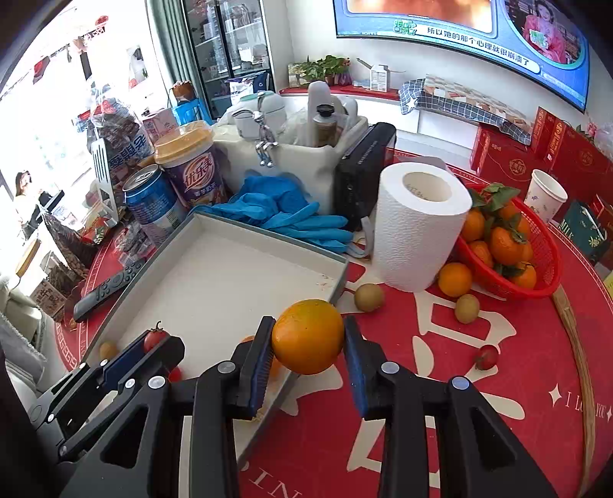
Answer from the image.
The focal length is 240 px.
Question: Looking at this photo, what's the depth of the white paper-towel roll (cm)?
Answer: 15.0

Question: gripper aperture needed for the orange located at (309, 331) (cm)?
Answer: 3.2

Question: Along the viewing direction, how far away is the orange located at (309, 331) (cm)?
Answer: 9.7

